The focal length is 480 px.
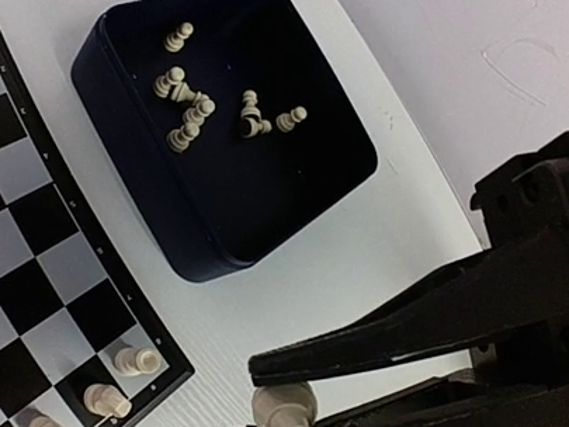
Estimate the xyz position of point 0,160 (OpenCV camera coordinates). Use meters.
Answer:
(-0.161, -0.029, 0.238)

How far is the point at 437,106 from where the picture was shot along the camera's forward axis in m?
0.57

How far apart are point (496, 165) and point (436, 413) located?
529 mm

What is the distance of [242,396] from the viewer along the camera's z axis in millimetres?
314

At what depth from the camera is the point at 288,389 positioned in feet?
0.36

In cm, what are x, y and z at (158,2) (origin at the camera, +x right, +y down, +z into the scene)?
(-8.5, -14.0, 29.1)

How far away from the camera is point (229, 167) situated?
362mm

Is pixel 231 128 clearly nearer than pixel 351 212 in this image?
Yes

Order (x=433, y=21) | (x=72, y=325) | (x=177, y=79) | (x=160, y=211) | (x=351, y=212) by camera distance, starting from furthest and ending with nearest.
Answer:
(x=433, y=21)
(x=351, y=212)
(x=177, y=79)
(x=160, y=211)
(x=72, y=325)

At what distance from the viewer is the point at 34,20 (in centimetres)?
28.6

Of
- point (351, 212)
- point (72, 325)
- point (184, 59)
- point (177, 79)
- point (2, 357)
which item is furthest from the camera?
point (351, 212)

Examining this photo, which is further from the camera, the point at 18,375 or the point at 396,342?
the point at 18,375

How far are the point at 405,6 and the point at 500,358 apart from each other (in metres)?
0.49

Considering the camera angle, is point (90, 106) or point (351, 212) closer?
point (90, 106)

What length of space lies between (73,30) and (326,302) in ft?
0.95

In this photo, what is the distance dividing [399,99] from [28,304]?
0.47 meters

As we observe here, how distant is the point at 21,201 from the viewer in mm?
241

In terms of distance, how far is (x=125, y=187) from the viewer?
0.995 ft

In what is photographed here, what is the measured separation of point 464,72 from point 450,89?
2.8 cm

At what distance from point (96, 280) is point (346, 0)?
18.35 inches

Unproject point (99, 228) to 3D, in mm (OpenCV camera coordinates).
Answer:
(-110, 9, 269)

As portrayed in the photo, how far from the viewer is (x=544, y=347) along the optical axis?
4.41 inches

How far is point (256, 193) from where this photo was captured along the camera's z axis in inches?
14.62
